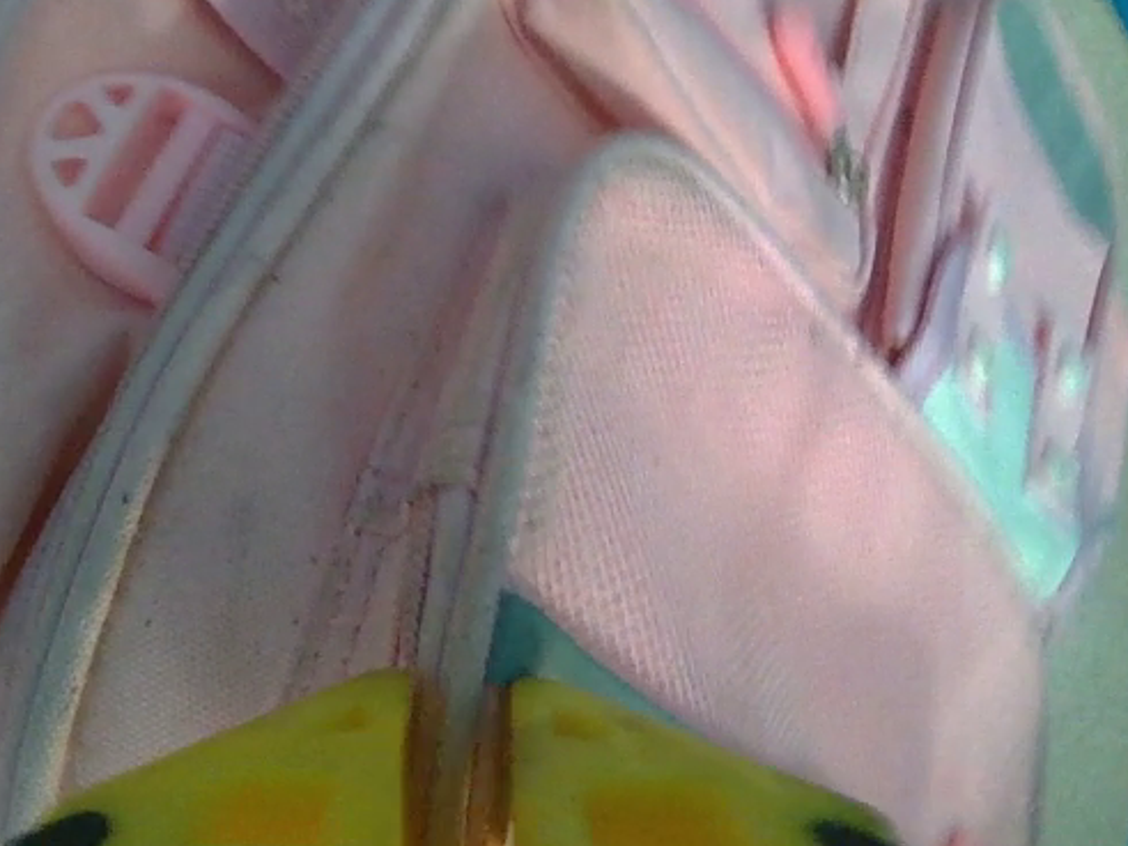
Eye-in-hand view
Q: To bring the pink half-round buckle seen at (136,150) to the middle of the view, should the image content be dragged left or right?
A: right
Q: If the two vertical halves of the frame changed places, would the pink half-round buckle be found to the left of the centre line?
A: no
